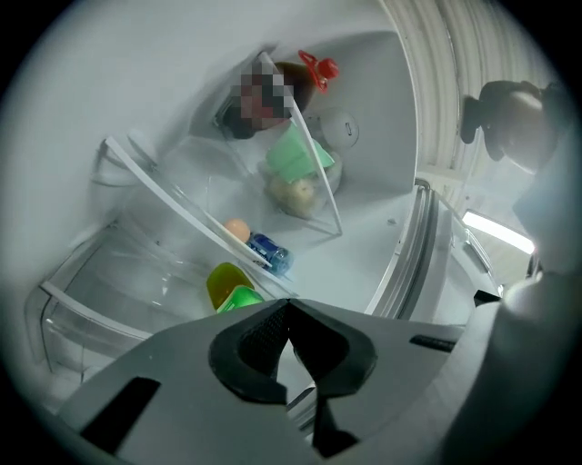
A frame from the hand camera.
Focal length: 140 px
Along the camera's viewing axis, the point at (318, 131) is 350 mm out.
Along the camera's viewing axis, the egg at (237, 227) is 195 mm out.
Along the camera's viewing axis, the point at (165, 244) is 306 mm out.
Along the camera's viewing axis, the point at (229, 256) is 442 mm out.
